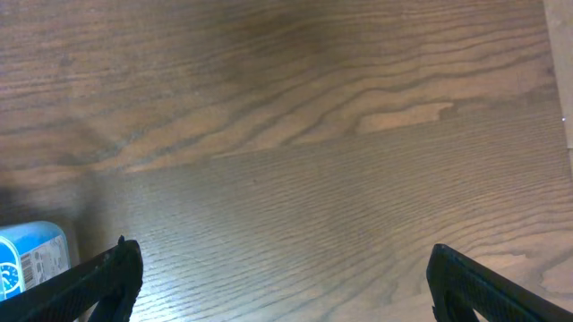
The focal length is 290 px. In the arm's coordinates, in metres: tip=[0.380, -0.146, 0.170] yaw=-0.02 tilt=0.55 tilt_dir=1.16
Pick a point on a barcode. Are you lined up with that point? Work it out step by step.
Barcode: pixel (27, 258)
Where the gripper would land: (241, 211)
Offset right in the image: about -0.148 m
Offset up in the image: about -0.025 m
Image right, in the arm's axes = (cos(yaw), sin(yaw)) = (cos(-0.02), sin(-0.02)) = (1.000, -0.020)
Image up, in the arm's axes = (-sin(yaw), cos(yaw)) = (0.020, 1.000)
Move = offset right * image right + offset up * image up = -0.148 * (1.000, -0.020) + (-0.025) * (0.020, 1.000) = (-0.148, -0.022) m
Target = tip + move = (0.380, -0.146) + (-0.148, -0.022) = (0.232, -0.168) m
Length of the move = sqrt((-0.148)^2 + (-0.022)^2) = 0.150 m
Lined up (within 0.02 m)? 0.150 >= 0.02, so no
